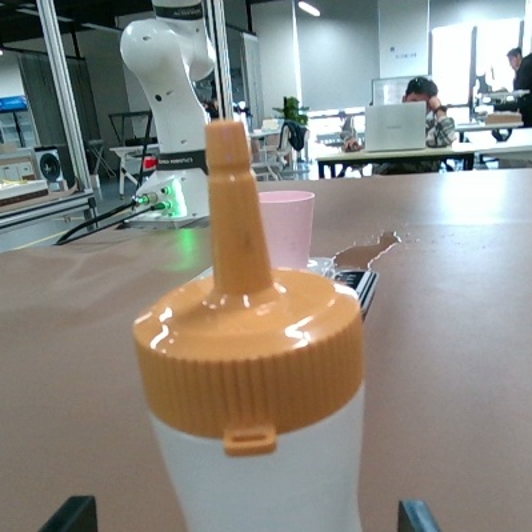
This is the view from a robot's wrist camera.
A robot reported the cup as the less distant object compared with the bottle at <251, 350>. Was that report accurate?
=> No.
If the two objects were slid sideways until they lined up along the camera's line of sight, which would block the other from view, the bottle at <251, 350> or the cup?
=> The bottle.
